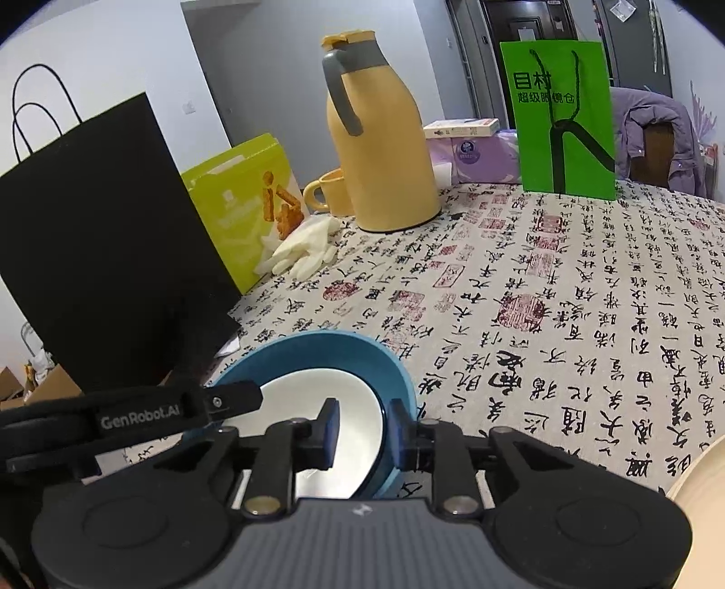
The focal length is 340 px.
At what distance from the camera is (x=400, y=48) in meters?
2.038

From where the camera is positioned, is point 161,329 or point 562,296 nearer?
point 562,296

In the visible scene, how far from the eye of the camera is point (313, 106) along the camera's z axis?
9.256ft

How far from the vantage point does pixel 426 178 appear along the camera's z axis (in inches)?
18.59

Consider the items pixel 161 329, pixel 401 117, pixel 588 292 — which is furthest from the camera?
pixel 401 117

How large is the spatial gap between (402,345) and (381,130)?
302mm

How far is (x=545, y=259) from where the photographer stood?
35.2 cm

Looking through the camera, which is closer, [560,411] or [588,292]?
[560,411]

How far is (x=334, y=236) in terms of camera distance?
21.59 inches

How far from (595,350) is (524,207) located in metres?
0.310

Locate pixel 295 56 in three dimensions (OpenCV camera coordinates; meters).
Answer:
(-0.668, -2.663, 2.476)

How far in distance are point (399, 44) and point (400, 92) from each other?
256.2 centimetres

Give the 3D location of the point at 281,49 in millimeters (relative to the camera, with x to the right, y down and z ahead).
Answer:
(-825, -2798, 2460)

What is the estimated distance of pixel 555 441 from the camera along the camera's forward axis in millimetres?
195

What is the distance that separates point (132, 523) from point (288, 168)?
0.592 m

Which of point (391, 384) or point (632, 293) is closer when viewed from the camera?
point (391, 384)

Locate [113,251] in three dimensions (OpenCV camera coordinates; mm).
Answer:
(-283, -86, 300)

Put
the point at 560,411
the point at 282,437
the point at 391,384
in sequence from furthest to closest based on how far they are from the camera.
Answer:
1. the point at 560,411
2. the point at 391,384
3. the point at 282,437

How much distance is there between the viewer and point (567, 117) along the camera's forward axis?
15.24 inches

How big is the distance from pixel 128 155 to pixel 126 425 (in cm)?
36.4

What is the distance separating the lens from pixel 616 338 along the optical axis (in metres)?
0.237

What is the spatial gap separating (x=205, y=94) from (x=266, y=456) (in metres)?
2.978

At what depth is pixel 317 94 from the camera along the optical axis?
2699 millimetres
